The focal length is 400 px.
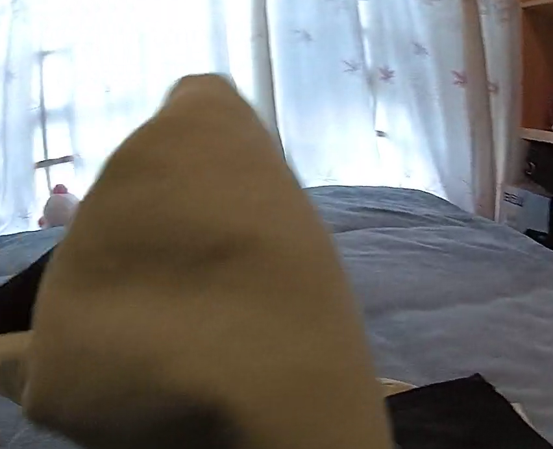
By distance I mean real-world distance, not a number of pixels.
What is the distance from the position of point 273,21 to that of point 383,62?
0.38 m

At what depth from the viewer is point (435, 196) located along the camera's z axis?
1.18 meters

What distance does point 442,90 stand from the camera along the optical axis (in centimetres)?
117.8

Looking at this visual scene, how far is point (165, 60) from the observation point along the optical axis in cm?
116.3

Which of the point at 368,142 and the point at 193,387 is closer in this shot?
the point at 193,387

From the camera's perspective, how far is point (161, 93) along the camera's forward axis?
46.87 inches

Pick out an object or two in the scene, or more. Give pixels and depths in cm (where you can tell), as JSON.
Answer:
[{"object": "grey bedspread", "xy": [550, 323], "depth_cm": 45.3}, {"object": "curtained window", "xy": [206, 30]}, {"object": "garment", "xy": [219, 323]}]

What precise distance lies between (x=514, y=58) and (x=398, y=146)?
0.56m

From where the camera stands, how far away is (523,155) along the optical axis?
117.7 centimetres

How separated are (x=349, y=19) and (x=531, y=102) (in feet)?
2.15

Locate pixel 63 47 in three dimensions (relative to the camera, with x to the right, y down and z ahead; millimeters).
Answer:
(-714, -625, 1111)

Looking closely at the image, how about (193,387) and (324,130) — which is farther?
(324,130)

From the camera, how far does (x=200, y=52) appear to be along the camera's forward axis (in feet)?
3.79

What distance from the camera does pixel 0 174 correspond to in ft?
3.72

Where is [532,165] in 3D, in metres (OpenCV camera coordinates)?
(0.779, -0.224, 1.057)

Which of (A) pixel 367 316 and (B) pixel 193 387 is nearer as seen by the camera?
(B) pixel 193 387

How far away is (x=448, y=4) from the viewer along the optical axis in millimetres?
1113

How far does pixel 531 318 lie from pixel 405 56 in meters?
1.00
